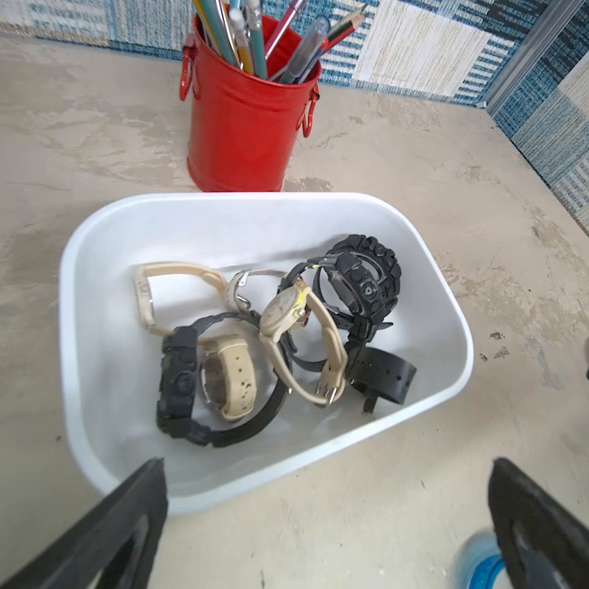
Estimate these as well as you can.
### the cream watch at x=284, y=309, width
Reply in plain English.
Something like 47 millimetres.

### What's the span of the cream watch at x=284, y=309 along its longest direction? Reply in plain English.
Around 72 millimetres, longest side.

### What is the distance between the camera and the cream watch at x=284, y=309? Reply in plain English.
Its depth is about 191 millimetres.

